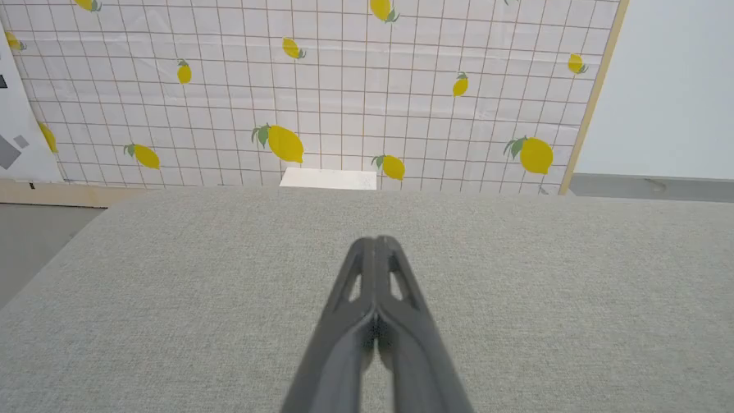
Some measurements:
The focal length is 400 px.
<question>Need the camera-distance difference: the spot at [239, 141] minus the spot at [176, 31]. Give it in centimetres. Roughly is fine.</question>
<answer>13 centimetres</answer>
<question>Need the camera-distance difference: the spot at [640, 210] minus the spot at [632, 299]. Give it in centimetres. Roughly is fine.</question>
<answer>12 centimetres</answer>
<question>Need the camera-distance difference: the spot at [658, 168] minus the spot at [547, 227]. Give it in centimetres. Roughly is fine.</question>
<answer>78 centimetres</answer>
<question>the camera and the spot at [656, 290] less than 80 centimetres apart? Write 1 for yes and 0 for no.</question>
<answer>1</answer>
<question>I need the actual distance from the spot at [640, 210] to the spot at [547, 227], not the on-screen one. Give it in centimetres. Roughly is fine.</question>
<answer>12 centimetres</answer>
